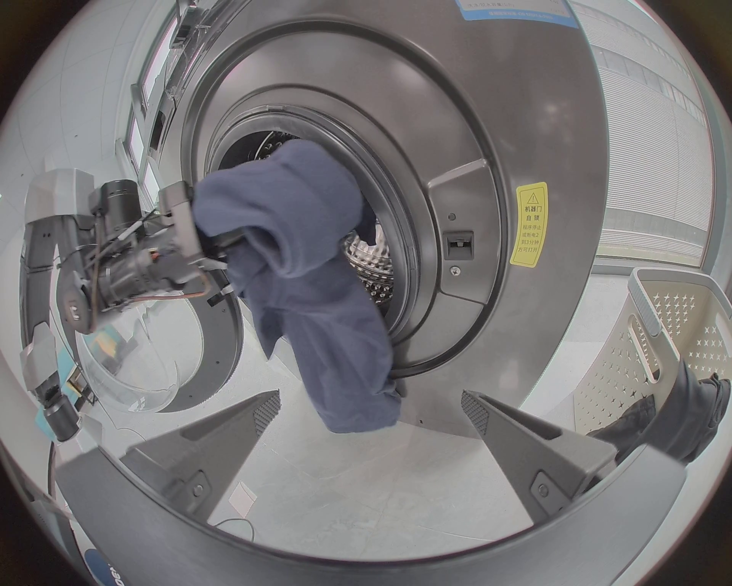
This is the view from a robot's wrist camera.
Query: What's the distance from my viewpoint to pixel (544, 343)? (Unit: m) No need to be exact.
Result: 0.14 m
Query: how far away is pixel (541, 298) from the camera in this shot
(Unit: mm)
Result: 117 mm
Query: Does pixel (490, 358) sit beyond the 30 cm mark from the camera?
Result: nope
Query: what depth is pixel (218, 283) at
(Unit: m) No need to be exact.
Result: 0.31 m
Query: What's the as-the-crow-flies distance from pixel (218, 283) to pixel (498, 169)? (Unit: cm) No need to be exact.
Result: 41 cm
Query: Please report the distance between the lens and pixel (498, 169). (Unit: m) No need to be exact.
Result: 0.09 m
